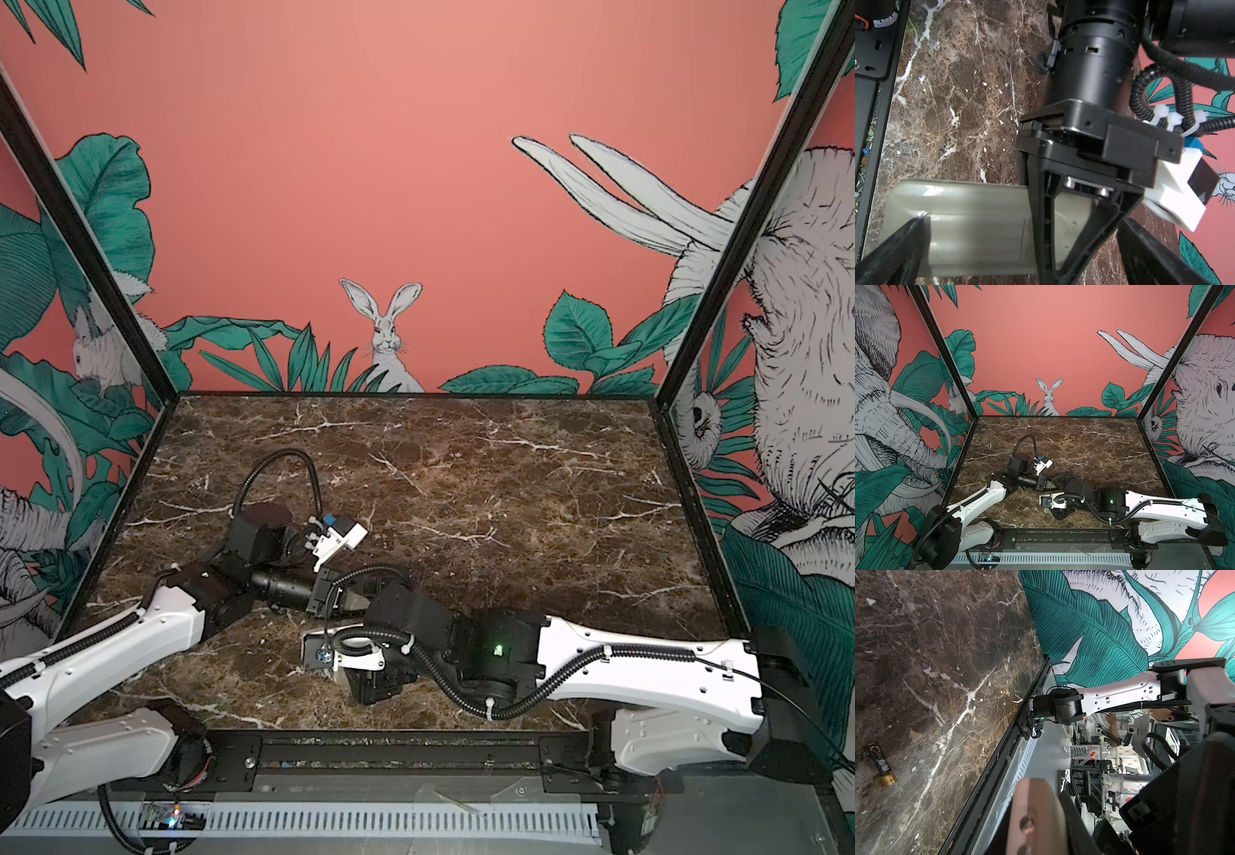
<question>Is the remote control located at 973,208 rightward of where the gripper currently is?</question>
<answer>no</answer>
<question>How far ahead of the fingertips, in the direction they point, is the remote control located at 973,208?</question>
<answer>Roughly 15 mm ahead of the tips.</answer>
